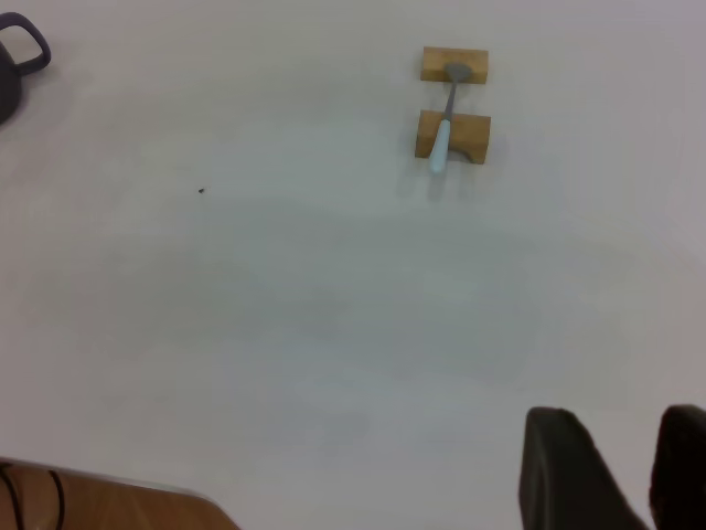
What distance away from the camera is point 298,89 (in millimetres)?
637

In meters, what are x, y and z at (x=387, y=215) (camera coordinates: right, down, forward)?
(0.034, -0.046, 0.565)

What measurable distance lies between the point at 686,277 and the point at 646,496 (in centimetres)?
18.0

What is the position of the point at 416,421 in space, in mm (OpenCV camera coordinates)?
(49, 107, 477)

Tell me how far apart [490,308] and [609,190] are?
159mm

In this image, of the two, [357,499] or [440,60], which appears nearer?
[357,499]

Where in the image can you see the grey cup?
(13, 66)

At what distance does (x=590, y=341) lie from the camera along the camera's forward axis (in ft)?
1.662

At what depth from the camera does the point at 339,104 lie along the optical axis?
62.8cm

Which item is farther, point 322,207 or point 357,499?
point 322,207

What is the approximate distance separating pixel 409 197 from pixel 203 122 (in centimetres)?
20.4

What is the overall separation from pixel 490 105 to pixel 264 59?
22.3 centimetres

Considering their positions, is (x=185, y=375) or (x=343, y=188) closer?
(x=185, y=375)

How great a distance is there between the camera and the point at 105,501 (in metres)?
0.492

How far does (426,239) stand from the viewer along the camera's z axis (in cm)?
55.4

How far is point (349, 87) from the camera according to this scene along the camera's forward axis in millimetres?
639

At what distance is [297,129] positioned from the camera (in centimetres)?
61.3

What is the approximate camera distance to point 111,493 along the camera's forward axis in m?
0.488
